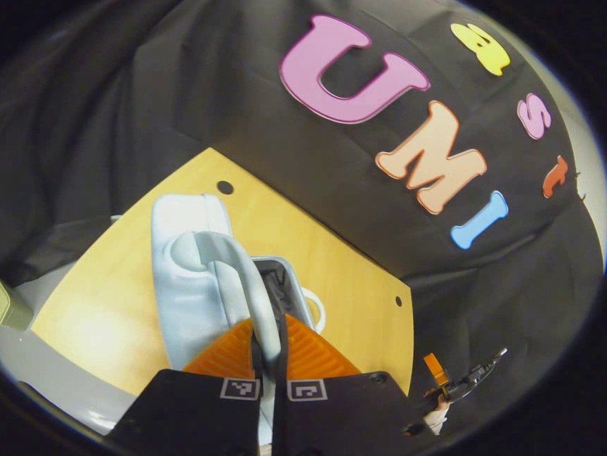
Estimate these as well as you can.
(1) Let me know the depth of the spot at pixel (328, 71).
(A) 23.5 inches
(B) 15.6 inches
Solution: (B)
(2) At what distance from the camera does the spot at pixel (142, 241) appear?
(A) 9.3 inches
(B) 33.5 inches
(C) 21.9 inches
(D) 14.3 inches
Solution: (D)
(3) The spot at pixel (324, 357) or the spot at pixel (161, 178), farther from camera?
(A) the spot at pixel (161, 178)
(B) the spot at pixel (324, 357)
Solution: (A)
(4) How much extra depth does the spot at pixel (159, 162) have over the spot at pixel (93, 280)?
(A) 17.3 inches
(B) 11.8 inches
Solution: (A)
(5) Checking: how far is the spot at pixel (322, 272) from my camera right now?
(A) 7.0 inches
(B) 10.9 inches
(C) 26.4 inches
(D) 17.0 inches
Solution: (C)
(6) What distance separates the spot at pixel (161, 178) from the spot at pixel (328, 71)?
(A) 29.0 inches
(B) 14.1 inches
(C) 123.2 inches
(D) 59.8 inches
Solution: (A)
